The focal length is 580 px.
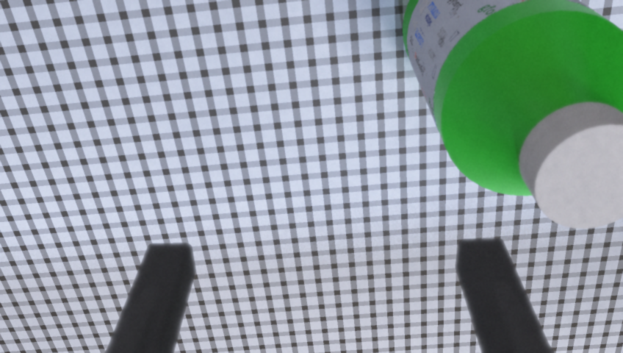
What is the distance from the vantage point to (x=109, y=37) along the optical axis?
0.259 m

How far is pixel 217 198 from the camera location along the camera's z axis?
0.996 ft

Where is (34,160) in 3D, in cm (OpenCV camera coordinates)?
(-14.0, -0.8, 29.2)

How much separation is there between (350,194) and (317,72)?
0.069 m

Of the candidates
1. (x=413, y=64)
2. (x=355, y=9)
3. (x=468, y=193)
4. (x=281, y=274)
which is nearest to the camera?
(x=413, y=64)

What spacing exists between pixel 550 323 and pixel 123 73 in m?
0.280

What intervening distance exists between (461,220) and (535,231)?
4.1cm

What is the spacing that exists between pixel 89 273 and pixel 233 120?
5.18 inches

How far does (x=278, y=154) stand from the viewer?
0.290m

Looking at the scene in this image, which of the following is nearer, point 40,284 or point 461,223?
point 461,223

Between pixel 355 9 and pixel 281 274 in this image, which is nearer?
pixel 355 9

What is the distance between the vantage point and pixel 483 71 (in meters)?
0.164

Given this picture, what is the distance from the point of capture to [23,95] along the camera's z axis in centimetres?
27.4

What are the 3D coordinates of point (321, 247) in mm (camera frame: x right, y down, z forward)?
(5, 39, 320)

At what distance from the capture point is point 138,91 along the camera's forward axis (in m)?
0.273

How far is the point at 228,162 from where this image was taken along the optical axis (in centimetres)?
29.2

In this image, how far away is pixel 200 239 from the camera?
31.7 centimetres
